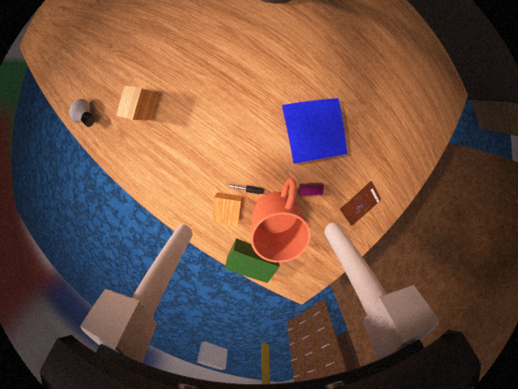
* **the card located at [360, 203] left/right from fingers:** 0.202 m to the right
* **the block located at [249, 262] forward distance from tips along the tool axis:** 0.144 m
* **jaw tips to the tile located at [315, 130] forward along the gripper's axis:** 0.180 m
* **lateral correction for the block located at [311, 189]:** 0.089 m to the right
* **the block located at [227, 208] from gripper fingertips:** 0.179 m
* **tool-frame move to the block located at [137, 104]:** 0.181 m to the left / 0.121 m up / 0.138 m forward
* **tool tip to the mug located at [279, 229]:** 0.216 m
